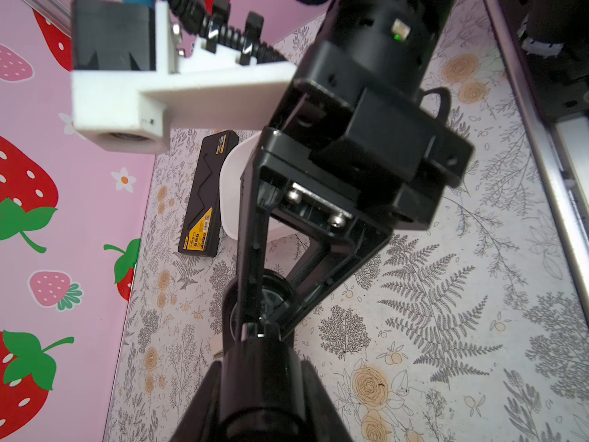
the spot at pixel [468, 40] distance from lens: 366 mm
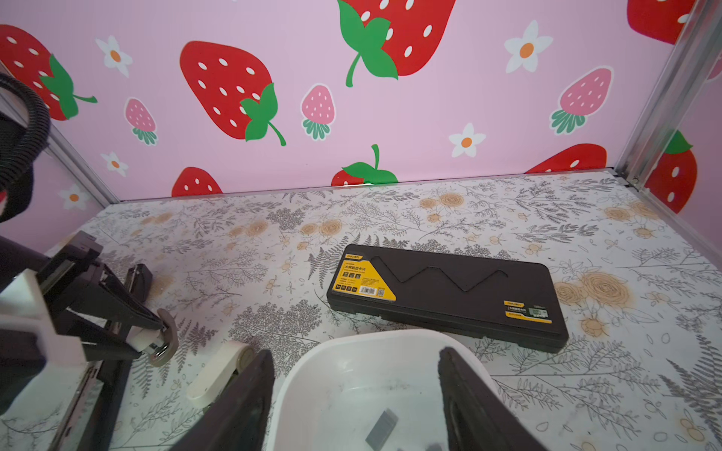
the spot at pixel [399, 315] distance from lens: 282 mm
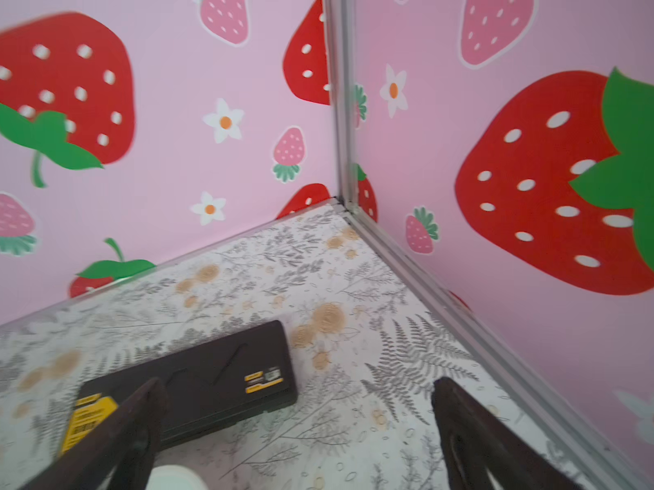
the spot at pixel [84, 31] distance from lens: 301 mm
